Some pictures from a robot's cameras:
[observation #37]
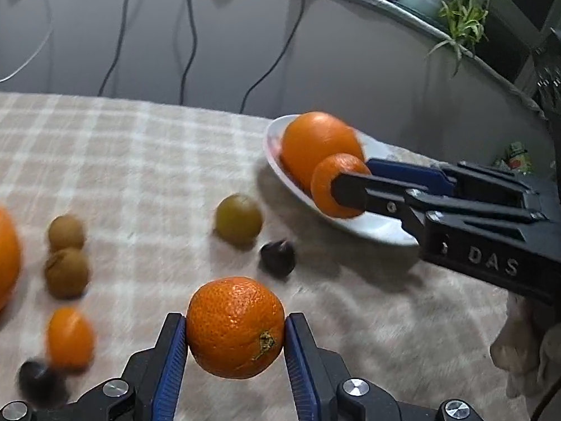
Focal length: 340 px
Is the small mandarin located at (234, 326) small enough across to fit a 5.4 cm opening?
yes
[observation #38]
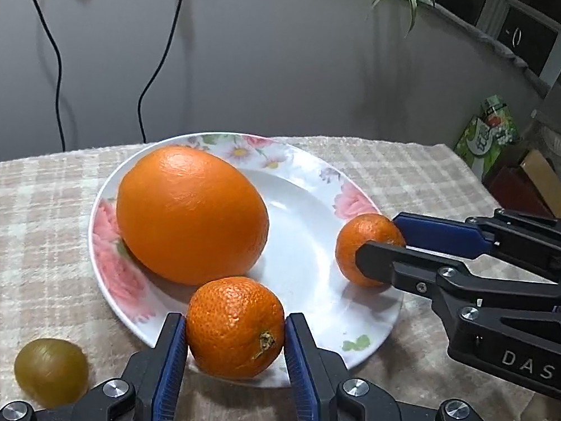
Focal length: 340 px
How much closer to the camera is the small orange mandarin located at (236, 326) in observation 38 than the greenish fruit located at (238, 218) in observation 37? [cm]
11.9 cm
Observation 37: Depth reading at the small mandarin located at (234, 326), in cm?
10.4 cm
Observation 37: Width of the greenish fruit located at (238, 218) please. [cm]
3.4 cm
